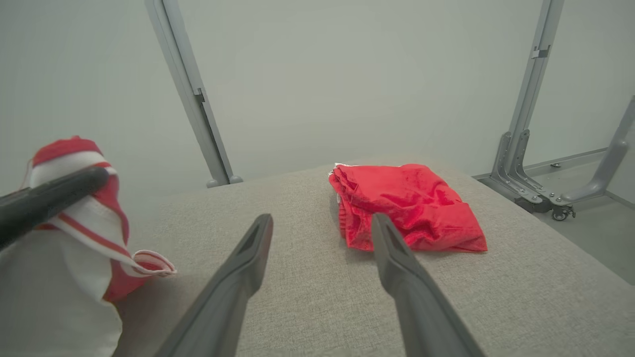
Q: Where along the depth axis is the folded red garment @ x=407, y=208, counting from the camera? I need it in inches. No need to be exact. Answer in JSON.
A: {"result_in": 10}
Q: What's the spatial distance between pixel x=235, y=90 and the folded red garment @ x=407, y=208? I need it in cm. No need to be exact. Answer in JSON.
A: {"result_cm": 59}
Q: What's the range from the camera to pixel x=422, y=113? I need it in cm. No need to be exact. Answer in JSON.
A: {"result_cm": 78}
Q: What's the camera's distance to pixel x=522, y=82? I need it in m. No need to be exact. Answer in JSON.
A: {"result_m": 0.77}
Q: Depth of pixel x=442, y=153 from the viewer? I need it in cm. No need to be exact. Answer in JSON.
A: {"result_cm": 87}
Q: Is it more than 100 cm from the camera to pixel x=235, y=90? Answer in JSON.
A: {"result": false}
